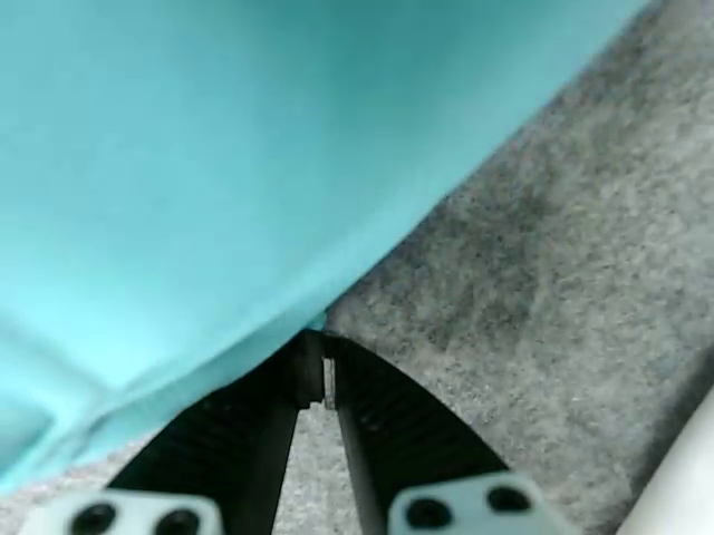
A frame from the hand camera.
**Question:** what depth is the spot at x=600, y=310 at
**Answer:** I'd estimate 12.1 cm.

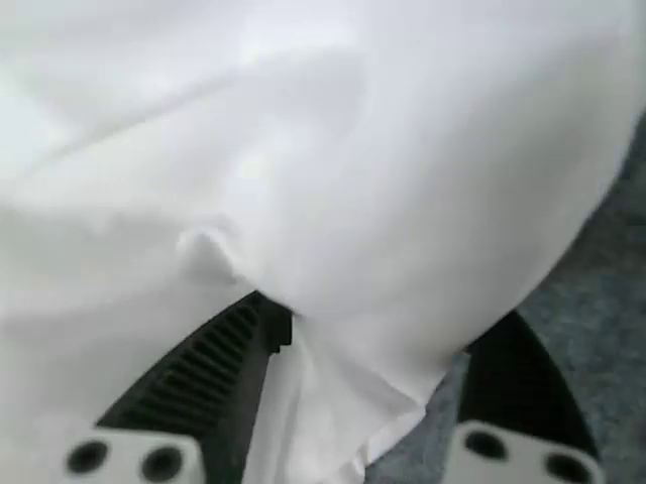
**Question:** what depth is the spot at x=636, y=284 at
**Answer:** I'd estimate 11.7 cm.

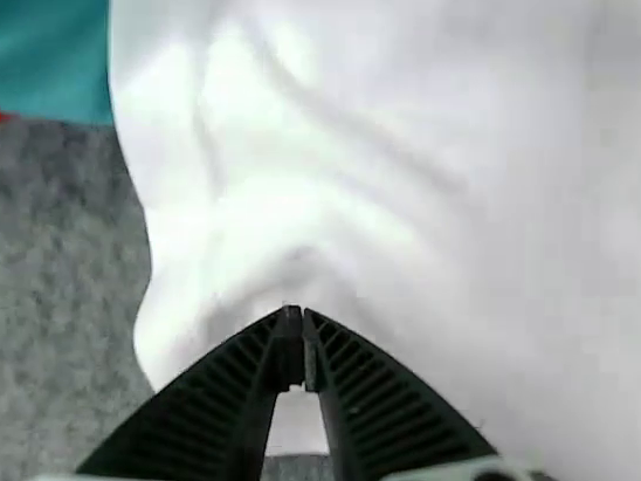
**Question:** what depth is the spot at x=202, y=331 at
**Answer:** I'd estimate 13.9 cm.

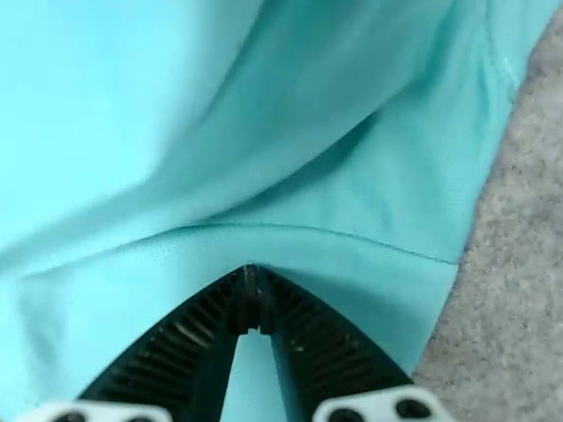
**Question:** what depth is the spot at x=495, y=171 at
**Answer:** I'd estimate 13.6 cm.

